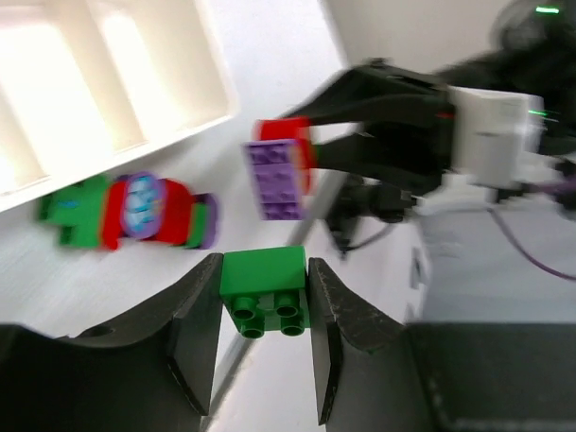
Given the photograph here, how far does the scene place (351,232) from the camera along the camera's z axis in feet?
2.434

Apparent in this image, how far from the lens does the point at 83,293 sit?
32.3cm

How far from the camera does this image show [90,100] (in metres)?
0.326

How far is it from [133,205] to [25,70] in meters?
0.134

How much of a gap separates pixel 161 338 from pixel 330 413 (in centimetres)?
4.1

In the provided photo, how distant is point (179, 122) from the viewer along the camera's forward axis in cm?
40.1

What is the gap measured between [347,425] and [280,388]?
52.0 centimetres

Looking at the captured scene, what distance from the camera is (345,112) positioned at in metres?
0.277

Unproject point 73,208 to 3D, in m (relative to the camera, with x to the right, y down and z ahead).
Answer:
(-0.171, -0.006, 0.290)

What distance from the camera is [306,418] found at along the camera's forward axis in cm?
60.0

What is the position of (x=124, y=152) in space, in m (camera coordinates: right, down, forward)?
(-0.118, -0.046, 0.266)

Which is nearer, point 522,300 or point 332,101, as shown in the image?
point 332,101

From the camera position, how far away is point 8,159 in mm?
279

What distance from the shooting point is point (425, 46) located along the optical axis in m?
0.773

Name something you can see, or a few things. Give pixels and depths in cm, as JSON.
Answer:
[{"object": "single green brick", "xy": [264, 286], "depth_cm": 13.1}]

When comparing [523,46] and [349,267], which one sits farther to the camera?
[349,267]

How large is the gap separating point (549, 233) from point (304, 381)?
81.7 cm

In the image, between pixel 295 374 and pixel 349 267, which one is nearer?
pixel 295 374
